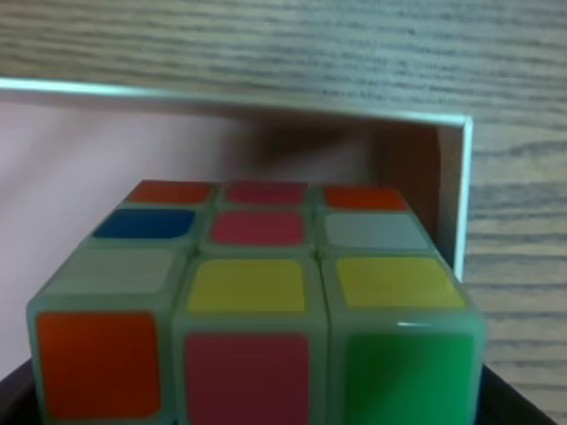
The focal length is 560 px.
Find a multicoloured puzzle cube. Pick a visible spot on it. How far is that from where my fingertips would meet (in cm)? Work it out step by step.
Where the fingertips would meet: pixel (246, 371), depth ≈ 9.5 cm
Multicoloured puzzle cube: pixel (258, 325), depth ≈ 6.5 cm
Forward = object depth - fingertip depth = 6.5 - 9.5 = -3.0 cm
Right of the fingertips ≈ 0.1 cm
Down from the fingertips ≈ -1.6 cm
Distance = √(forward² + right² + down²) = √((-3.0)² + 0.1² + (-1.6)²) = 3.4 cm
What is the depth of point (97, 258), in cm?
7.8
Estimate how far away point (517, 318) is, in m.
0.19
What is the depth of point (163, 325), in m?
0.07
